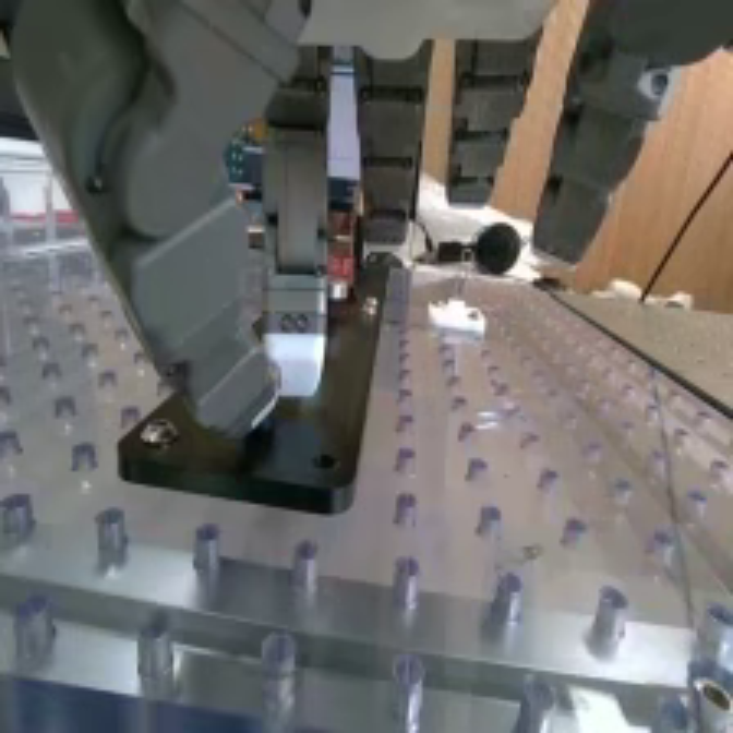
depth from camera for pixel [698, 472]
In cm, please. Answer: 17.1
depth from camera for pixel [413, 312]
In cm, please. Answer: 34.7
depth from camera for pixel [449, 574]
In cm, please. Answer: 11.2
